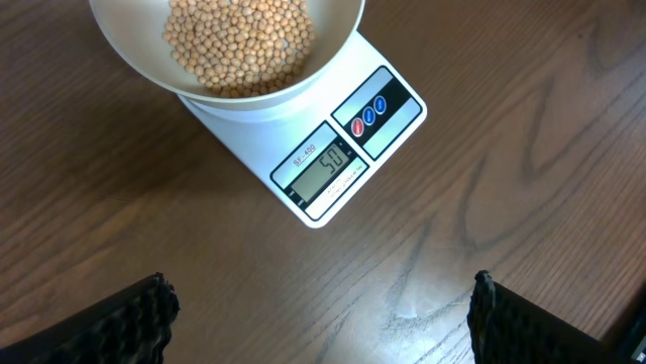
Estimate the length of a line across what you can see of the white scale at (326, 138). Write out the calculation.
True size ≈ 15.0 cm
Opposite edges: (246, 166), (368, 44)
Apparent size = √((368 − 246)² + (166 − 44)²) = 173 px
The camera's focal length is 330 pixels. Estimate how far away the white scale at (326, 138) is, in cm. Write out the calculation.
Depth = focal length × true size / apparent size = 330 × 15.0 / 173 = 28.6 cm
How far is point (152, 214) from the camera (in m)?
0.273
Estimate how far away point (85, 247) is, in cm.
26.4
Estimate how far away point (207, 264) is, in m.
0.272
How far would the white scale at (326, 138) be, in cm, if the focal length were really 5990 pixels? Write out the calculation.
Depth = focal length × true size / apparent size = 5990 × 15.0 / 173 = 519.4 cm
